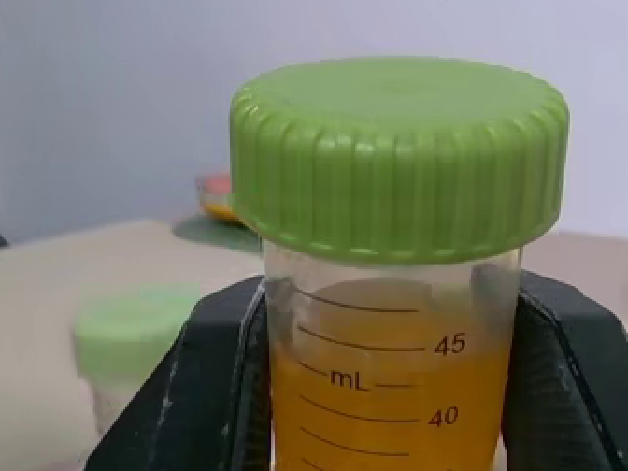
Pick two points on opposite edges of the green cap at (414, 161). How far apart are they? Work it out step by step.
Actual span ≈ 3.2 cm
Opposite edges: (232, 161), (563, 161)
Apparent span = 563 - 232 = 331 px
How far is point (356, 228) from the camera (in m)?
0.07
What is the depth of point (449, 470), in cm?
8.1
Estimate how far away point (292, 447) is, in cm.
8.4
